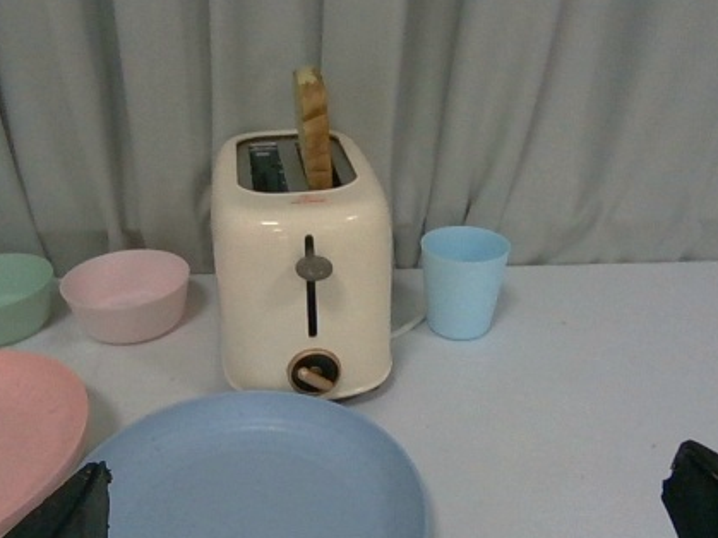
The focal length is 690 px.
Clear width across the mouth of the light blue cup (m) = 0.071
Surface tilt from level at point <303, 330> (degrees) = 89
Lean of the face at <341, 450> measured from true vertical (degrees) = 60
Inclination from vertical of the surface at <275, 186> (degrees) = 88
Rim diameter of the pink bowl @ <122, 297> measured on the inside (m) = 0.108
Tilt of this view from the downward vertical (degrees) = 63
